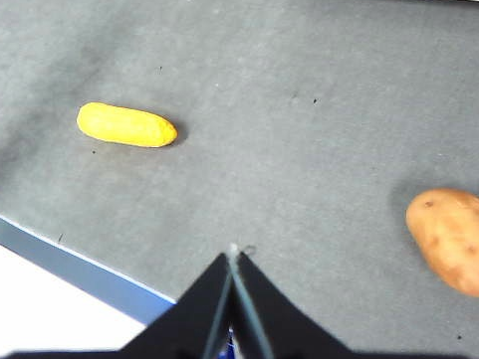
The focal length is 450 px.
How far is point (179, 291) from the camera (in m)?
0.452
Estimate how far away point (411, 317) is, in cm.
37.8
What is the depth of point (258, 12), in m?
0.573
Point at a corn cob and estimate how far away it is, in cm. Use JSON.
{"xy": [126, 125], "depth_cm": 51.2}
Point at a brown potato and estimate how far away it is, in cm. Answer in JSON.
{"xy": [460, 241], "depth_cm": 33.7}
